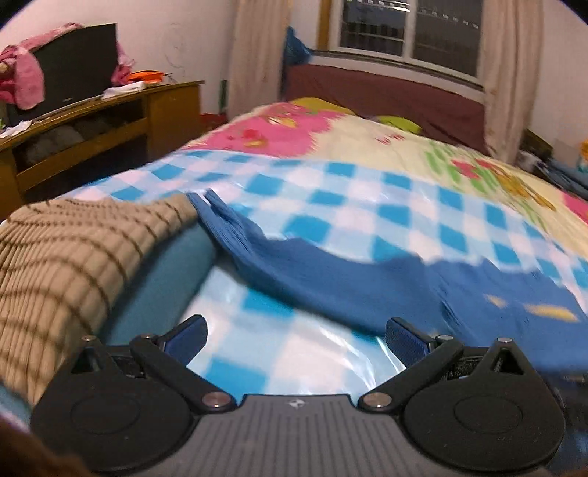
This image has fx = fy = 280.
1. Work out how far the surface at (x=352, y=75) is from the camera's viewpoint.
67.3 inches
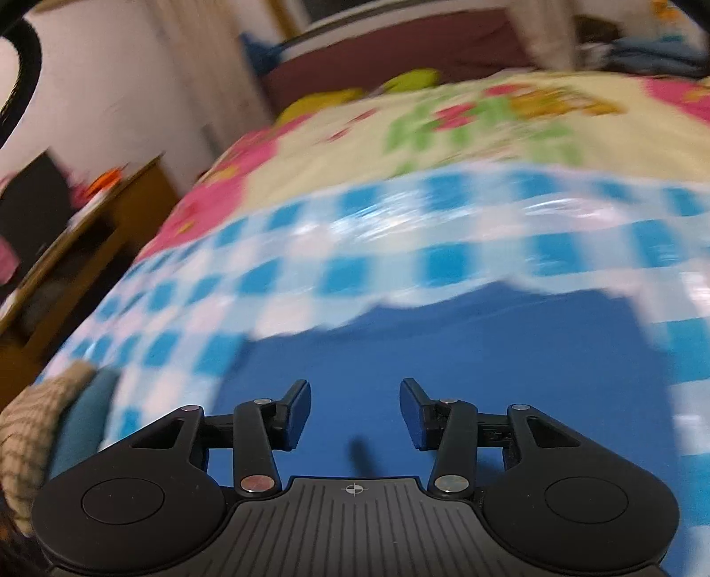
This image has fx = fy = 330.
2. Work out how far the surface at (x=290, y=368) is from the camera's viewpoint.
10.9 inches
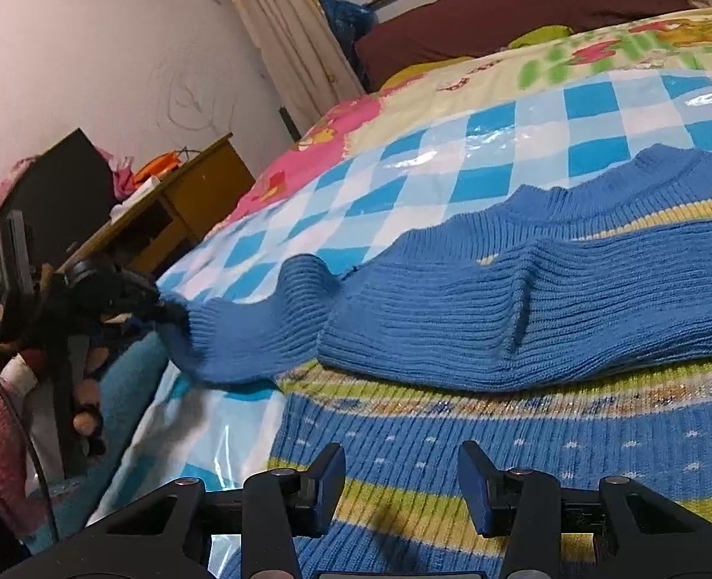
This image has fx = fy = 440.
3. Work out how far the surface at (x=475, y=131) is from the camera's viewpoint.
17.0 inches
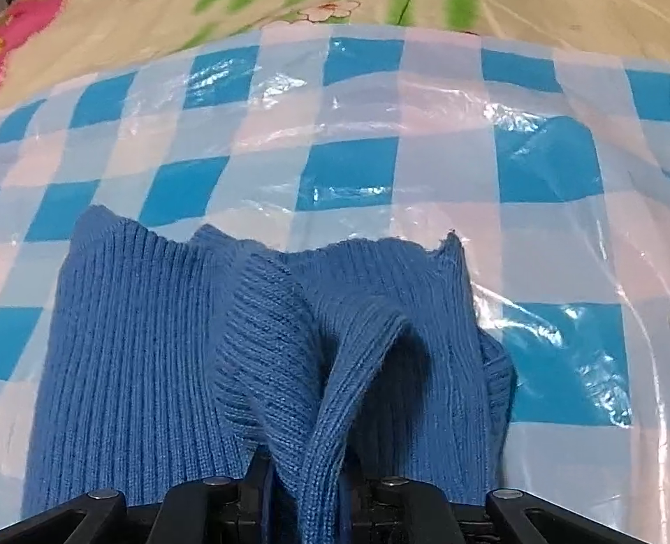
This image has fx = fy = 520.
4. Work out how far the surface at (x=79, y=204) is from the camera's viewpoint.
13.7 inches
